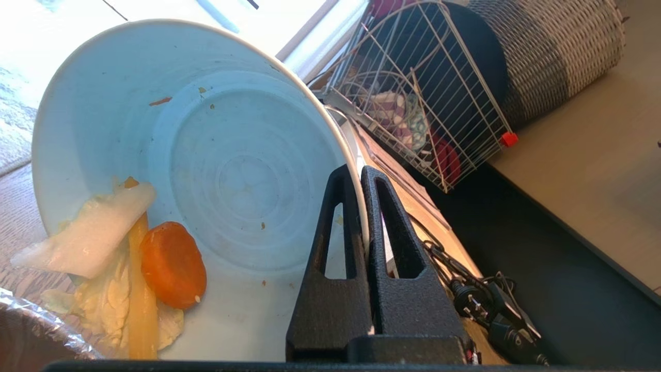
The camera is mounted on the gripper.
In this image, which is closer: the surface at (406, 96) or the surface at (303, 233)?
The surface at (303, 233).
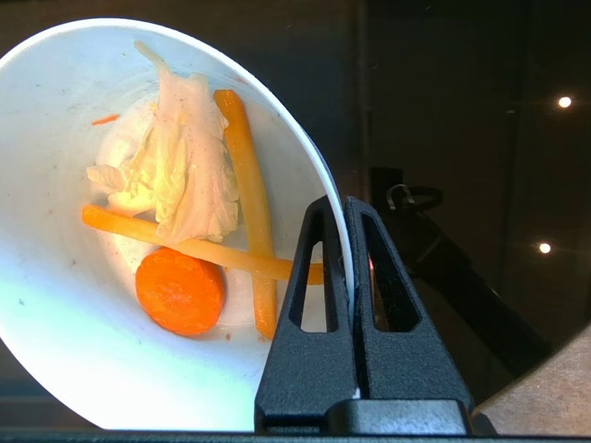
In this image, which is closer: the surface at (139, 365) or the surface at (346, 88)?
The surface at (139, 365).
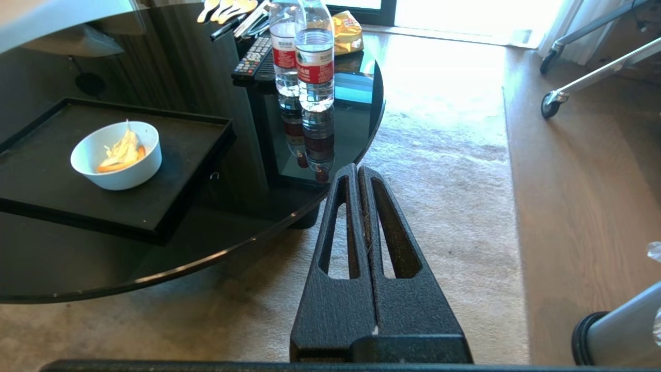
In this image, which is closer: the surface at (295, 189) or the surface at (632, 129)?
The surface at (295, 189).
